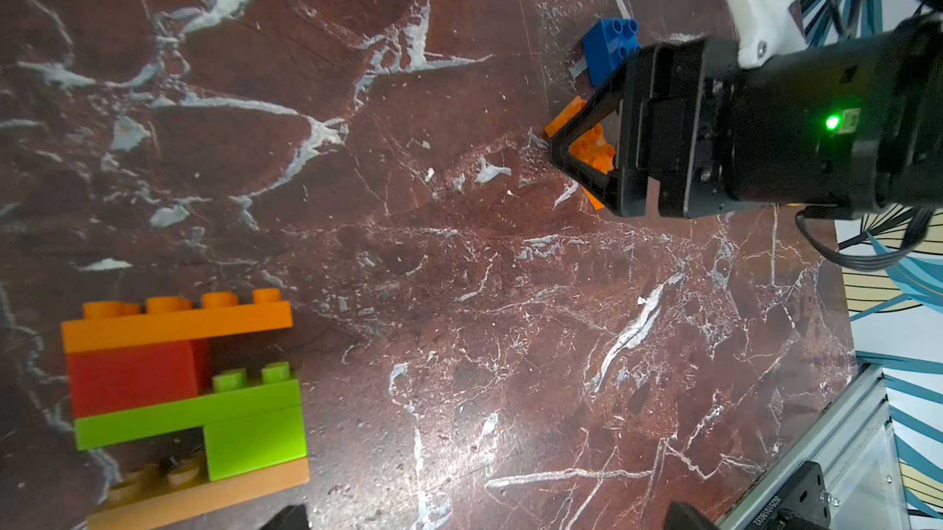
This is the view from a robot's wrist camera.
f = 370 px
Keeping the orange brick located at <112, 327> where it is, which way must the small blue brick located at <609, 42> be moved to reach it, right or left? Left.
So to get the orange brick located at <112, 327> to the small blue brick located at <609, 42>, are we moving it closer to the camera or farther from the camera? Farther.
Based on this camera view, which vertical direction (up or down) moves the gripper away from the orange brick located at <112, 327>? Down.
